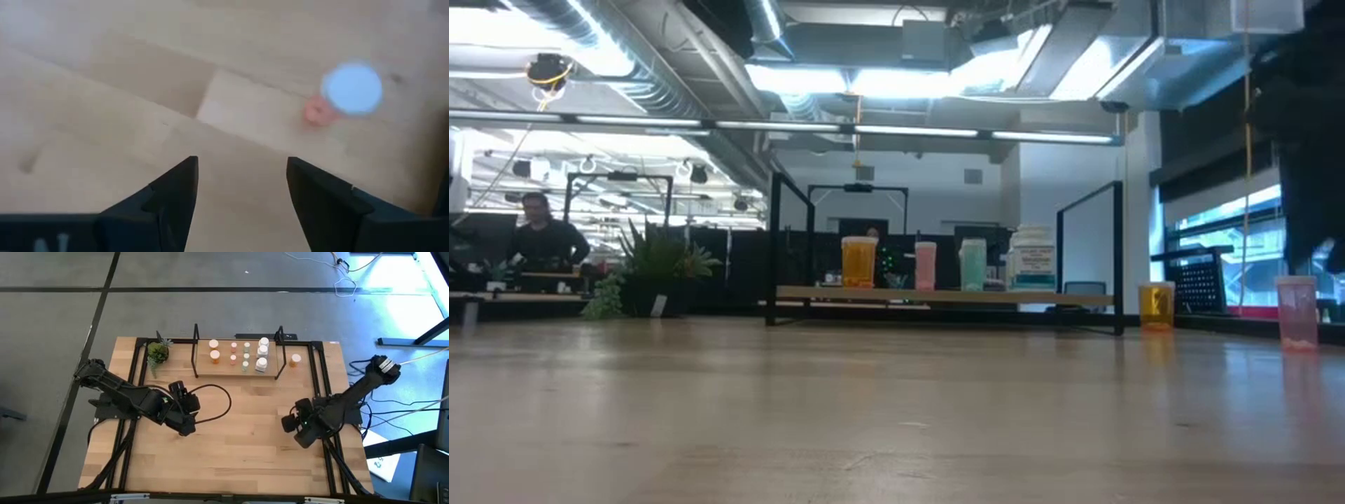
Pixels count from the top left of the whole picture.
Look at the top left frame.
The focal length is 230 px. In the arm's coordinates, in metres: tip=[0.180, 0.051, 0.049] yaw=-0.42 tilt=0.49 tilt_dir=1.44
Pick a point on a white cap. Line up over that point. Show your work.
White cap: at (348, 92)
Spot straight below the gripper: (250, 159)
Offset right in the image ≈ 0.050 m
Offset up in the image ≈ 0.035 m
Image right, in the arm's axes = (cos(yaw), sin(yaw)) = (cos(-0.42), sin(-0.42)) = (0.913, -0.408)
Image up, in the arm's axes = (-sin(yaw), cos(yaw)) = (0.408, 0.913)
Move = offset right · image right + offset up · image up = 0.050 · (0.913, -0.408) + 0.035 · (0.408, 0.913) = (0.060, 0.012) m
Target = tip + move = (0.180, 0.051) + (0.060, 0.012) = (0.240, 0.063) m
Length of the move = √(0.060² + 0.012²) = 0.061 m
Lined up before the move (within 0.02 m)? 0.061 ≥ 0.02, so no
